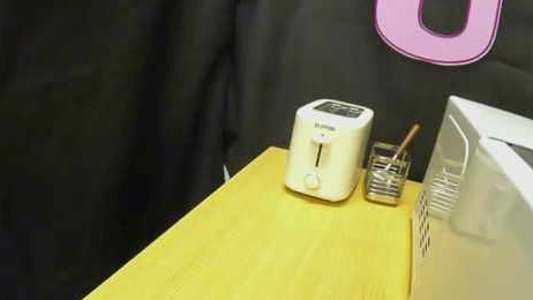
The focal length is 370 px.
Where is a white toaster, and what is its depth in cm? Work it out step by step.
Location: (328, 150)
Opposite edges: (290, 140), (363, 159)
Span in the image = sqrt((363 - 290)**2 + (159 - 140)**2) = 75 px
Physical span ~ 12.9 cm
Distance from the camera = focal length * physical span / span in the image = 370 * 12.9 / 75 = 63.6 cm
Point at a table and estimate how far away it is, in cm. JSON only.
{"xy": [252, 263], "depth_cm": 45.0}
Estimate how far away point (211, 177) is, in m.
0.928
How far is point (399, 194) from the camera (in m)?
0.659
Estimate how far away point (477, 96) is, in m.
0.682
